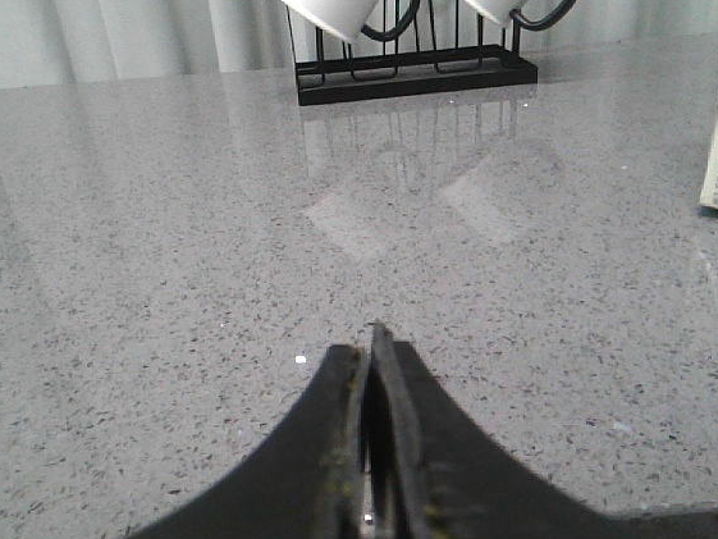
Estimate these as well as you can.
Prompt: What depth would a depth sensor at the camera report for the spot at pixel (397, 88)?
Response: 57.5 cm

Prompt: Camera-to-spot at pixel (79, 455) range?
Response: 21.2 cm

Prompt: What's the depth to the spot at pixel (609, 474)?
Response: 18.8 cm

